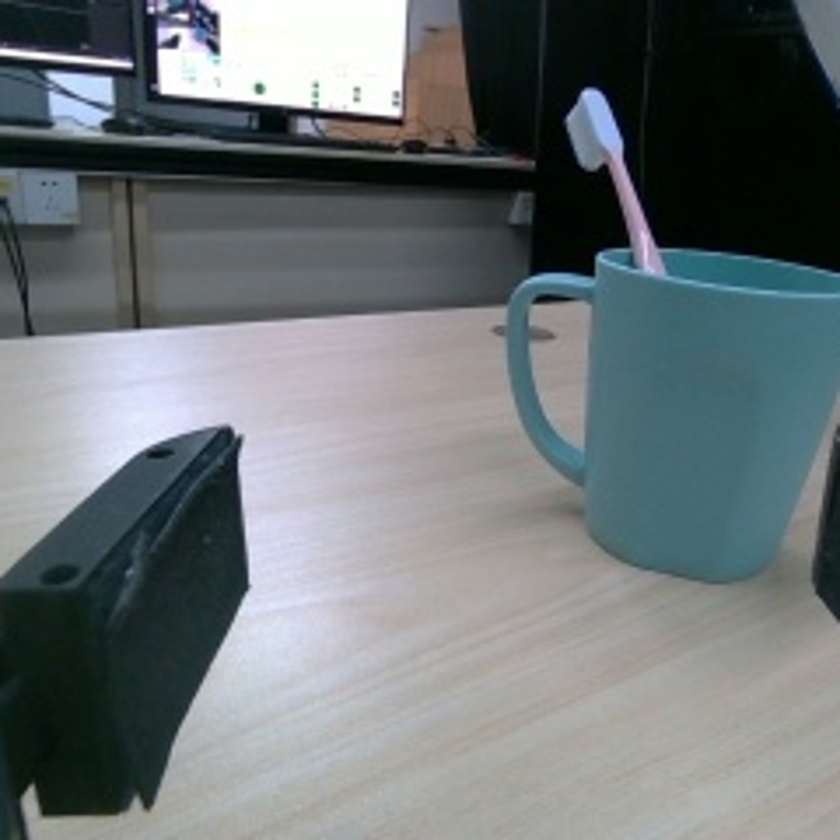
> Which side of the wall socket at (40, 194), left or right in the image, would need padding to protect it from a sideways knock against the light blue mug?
right
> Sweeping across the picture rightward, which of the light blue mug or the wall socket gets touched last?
the light blue mug
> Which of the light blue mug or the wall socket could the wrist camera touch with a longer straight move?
the wall socket
